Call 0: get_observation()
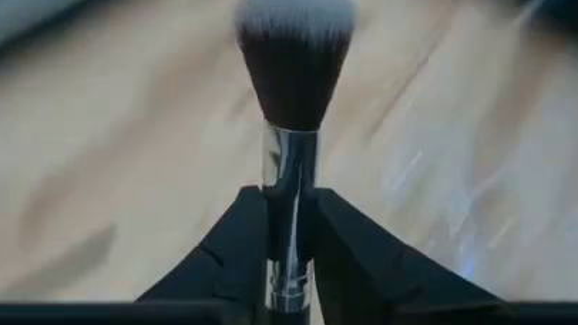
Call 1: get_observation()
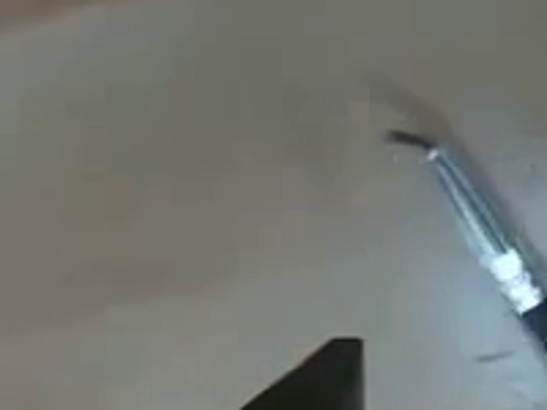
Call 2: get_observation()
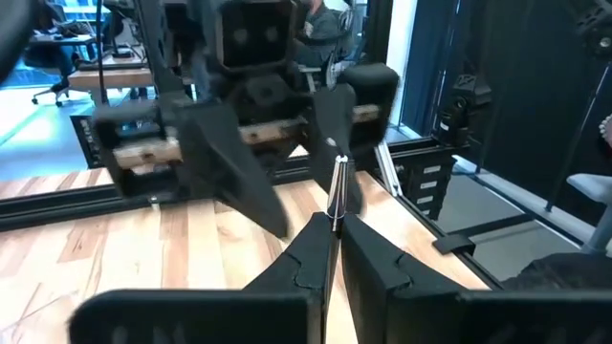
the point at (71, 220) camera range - 51 cm
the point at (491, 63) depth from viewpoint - 211 cm
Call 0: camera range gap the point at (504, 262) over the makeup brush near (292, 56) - 29 cm
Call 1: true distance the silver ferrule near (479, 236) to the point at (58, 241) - 6 cm
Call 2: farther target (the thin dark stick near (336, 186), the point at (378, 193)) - the point at (378, 193)
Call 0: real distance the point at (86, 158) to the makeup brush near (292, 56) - 27 cm
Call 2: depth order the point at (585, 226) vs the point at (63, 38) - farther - the point at (63, 38)
